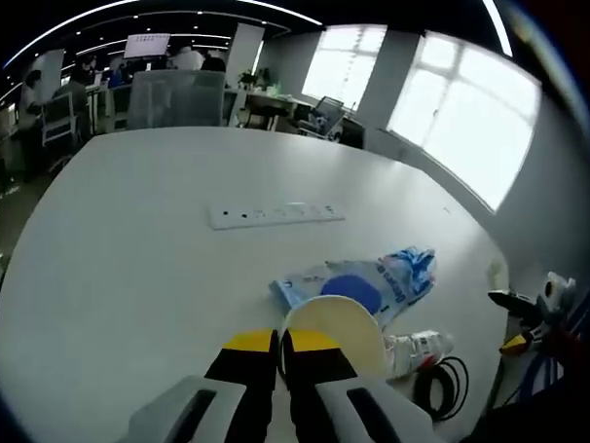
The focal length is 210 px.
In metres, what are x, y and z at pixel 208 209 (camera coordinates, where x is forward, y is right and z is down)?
(0.347, -0.154, -0.022)

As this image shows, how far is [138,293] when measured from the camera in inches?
7.78

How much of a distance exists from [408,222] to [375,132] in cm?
212.1

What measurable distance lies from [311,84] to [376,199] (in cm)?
389.8

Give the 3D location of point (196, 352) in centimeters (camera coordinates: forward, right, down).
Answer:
(17.2, -10.8, 14.2)

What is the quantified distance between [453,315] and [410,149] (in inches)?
90.53

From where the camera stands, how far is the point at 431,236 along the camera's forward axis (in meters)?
0.477

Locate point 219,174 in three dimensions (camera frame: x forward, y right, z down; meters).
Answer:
(0.441, -0.171, -0.107)

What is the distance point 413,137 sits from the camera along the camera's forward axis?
6.832ft

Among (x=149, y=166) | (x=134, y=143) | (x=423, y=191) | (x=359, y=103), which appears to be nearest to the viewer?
(x=149, y=166)

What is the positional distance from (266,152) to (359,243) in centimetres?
38.7

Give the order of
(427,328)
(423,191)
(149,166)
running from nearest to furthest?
(427,328) → (149,166) → (423,191)

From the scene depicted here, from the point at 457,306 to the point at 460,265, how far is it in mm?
164

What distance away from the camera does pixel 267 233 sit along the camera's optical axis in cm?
33.9

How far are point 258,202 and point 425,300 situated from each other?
371mm

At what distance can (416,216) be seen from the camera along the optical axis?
20.83 inches

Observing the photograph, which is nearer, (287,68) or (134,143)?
(134,143)

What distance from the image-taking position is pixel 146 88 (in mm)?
612

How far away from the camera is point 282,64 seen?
3.927 meters

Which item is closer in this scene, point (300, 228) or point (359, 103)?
point (300, 228)

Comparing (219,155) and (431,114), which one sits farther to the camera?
(431,114)

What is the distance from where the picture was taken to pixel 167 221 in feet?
0.990

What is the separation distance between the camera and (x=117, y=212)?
0.920 feet
